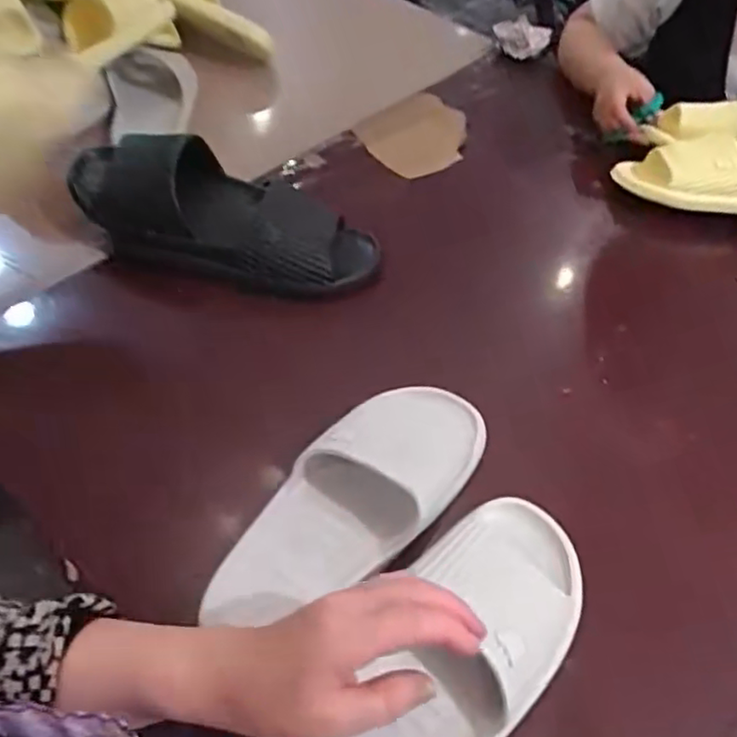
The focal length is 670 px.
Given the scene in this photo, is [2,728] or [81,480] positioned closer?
[2,728]

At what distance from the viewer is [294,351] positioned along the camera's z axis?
0.721 meters

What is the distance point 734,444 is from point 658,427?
0.066 metres

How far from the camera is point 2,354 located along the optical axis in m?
0.665

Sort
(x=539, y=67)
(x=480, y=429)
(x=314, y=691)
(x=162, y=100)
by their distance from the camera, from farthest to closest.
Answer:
1. (x=539, y=67)
2. (x=162, y=100)
3. (x=480, y=429)
4. (x=314, y=691)

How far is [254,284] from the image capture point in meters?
0.704

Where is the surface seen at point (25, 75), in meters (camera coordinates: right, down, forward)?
(-0.296, -0.253, 0.578)

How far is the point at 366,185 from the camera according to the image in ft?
2.666

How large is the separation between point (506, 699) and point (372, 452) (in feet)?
0.614

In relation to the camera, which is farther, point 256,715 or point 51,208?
point 51,208

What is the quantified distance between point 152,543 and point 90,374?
21.7 cm

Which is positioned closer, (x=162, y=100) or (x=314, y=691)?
(x=314, y=691)

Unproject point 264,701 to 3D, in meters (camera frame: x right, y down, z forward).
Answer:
(-0.052, 0.166, 0.334)

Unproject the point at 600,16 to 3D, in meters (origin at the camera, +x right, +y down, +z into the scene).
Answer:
(0.358, -0.543, 1.033)

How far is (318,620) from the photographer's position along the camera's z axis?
0.342 metres

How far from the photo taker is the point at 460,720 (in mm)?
432

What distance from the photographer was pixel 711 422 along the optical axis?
634 millimetres

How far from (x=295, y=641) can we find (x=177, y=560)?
482 millimetres

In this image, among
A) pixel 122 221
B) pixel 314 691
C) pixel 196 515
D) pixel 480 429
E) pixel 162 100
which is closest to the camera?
pixel 314 691

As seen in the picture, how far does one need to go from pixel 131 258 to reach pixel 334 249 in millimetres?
215

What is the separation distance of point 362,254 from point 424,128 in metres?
0.309

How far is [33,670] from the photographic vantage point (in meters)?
0.368

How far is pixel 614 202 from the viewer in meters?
0.858
